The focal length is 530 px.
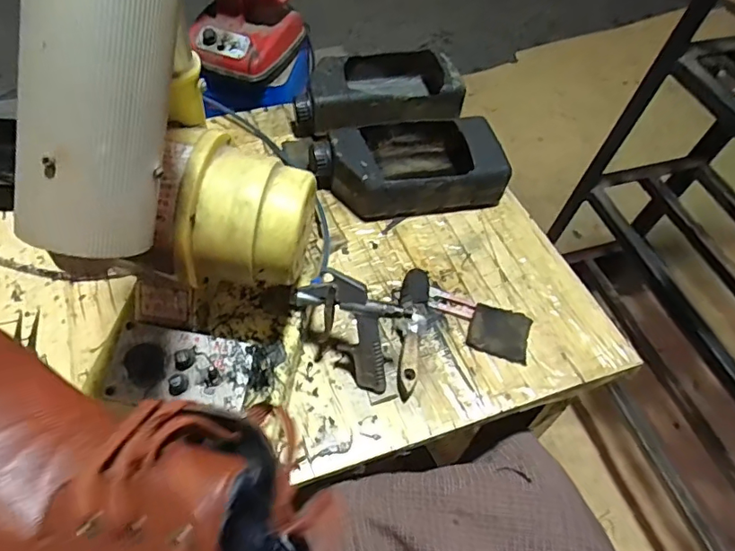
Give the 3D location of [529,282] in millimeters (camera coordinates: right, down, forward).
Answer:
(181, 8, 607)

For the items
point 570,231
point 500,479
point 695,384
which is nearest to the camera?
point 500,479

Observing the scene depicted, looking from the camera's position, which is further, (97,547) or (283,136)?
(283,136)

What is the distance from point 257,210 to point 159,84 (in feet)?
0.449

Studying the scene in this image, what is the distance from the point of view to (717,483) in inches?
39.86

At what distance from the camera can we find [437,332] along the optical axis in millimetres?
559

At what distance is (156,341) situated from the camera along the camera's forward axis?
43.0 centimetres

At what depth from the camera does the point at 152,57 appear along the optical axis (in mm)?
229

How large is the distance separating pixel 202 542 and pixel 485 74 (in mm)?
1894

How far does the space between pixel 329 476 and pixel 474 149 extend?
0.404 m

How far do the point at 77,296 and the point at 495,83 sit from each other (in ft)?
5.392

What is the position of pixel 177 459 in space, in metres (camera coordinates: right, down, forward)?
(-0.084, 0.082, 0.227)

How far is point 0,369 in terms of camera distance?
0.256 m

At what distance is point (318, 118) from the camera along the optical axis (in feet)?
2.219

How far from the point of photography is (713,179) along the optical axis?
38.23 inches

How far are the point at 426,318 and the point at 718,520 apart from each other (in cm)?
86.6

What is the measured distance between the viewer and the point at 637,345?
3.396 ft

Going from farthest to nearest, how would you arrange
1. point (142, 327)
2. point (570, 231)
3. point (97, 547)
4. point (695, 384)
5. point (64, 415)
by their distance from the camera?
point (570, 231), point (695, 384), point (142, 327), point (64, 415), point (97, 547)

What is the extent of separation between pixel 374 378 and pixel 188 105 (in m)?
0.288

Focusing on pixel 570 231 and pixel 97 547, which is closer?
pixel 97 547

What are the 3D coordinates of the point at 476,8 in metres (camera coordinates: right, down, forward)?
(0.358, -0.888, 1.788)

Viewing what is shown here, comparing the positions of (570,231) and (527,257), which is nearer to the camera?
(527,257)

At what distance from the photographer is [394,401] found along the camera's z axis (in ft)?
1.653
